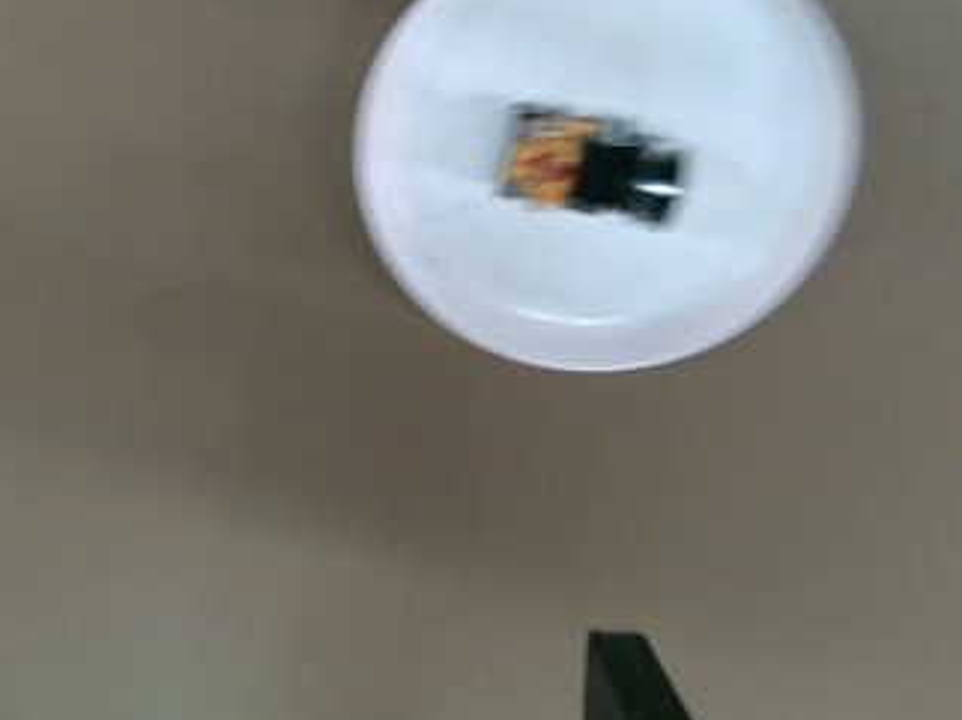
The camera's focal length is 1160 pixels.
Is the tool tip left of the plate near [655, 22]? yes
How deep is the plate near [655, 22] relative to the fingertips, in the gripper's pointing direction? 11.2in
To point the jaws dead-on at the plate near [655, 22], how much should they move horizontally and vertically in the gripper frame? 5.3in right; 4.3in up
